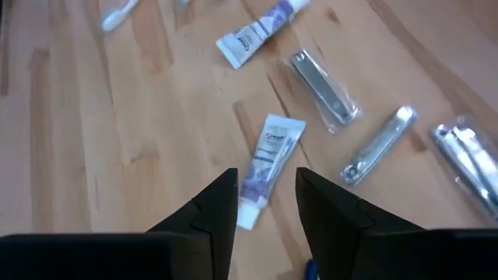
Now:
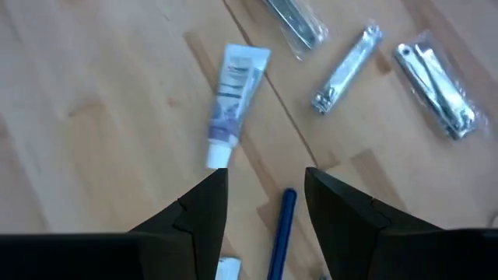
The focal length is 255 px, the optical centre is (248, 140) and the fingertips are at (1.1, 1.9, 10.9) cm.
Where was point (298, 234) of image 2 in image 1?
out of view
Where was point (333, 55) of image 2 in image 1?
[365, 131]
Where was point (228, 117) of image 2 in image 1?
[259, 179]
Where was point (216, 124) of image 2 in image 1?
[248, 184]
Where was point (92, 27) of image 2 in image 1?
[163, 93]
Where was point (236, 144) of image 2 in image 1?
[265, 205]
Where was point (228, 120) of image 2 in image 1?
[259, 182]
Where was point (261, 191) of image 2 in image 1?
[285, 258]
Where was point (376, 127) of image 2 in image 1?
[409, 204]
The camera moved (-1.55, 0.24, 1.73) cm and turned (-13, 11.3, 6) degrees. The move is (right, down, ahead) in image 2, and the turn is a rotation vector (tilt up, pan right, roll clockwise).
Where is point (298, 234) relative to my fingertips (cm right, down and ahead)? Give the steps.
Match in image 1: out of view, so can't triangulate
Estimated depth ≈ 19.5 cm
Right of the camera = (x − centre x) × depth ÷ focal length = (298 − 248) × 19.5 ÷ 255 = 3.8 cm
Down from the camera = (y − centre y) × depth ÷ focal length = (234 − 140) × 19.5 ÷ 255 = 7.2 cm
Offset = (right, down, depth) − fingertips = (3.8, 7.2, 19.5) − (1.1, 1.9, 10.9) = (2.7, 5.3, 8.6) cm
Between the fingers? no
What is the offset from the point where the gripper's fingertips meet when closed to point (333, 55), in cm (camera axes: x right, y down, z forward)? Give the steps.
Match in image 1: (365, 131)
Lens distortion: small
Corrected for the turn = (365, 131) rotated by (13, -11.3, -6) degrees = (307, 65)
Shift in x = 307 − 333 = -26 px
Pixels from centre = 307 − 248 = 59 px
Depth = (focal length × move right − pixels from centre × move ahead) ÷ shift = (255 × (-1.55) − 59 × 1.73) ÷ (-26) = (-395.25 − 102.07) ÷ (-26) = -497.32 ÷ (-26) = 19.1 cm
Right of the camera = (x − centre x) × depth ÷ focal length = (333 − 248) × 19.1 ÷ 255 = 6.4 cm
Down from the camera = (y − centre y) × depth ÷ focal length = (55 − 140) × 19.1 ÷ 255 = -6.4 cm
Offset = (right, down, depth) − fingertips = (6.4, -6.4, 19.1) − (1.1, 1.9, 10.9) = (5.3, -8.3, 8.2) cm
Between the fingers? no
